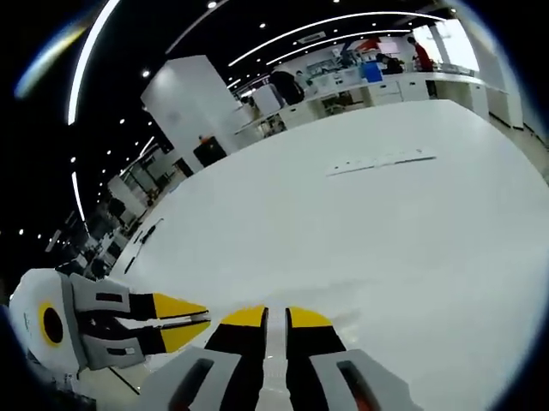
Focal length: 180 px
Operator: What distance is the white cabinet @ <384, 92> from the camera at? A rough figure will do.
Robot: Roughly 138 cm from the viewpoint.
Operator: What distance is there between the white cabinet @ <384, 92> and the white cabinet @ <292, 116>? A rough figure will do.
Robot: The distance is about 118 cm.
